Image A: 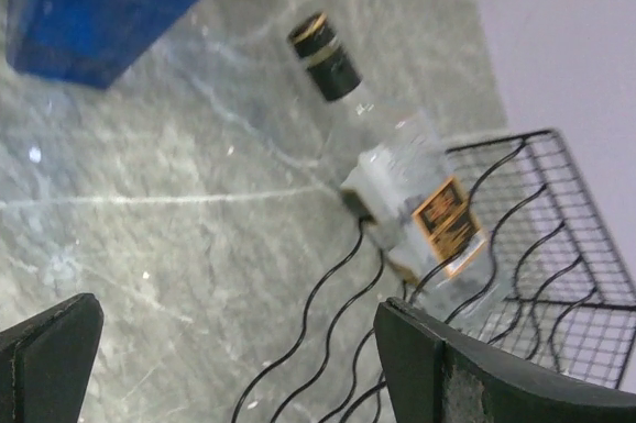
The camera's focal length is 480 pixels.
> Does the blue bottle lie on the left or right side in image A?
left
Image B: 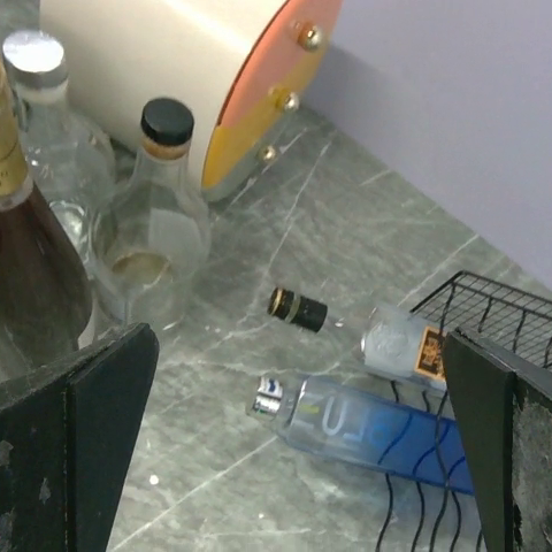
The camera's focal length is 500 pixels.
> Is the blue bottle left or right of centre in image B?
right
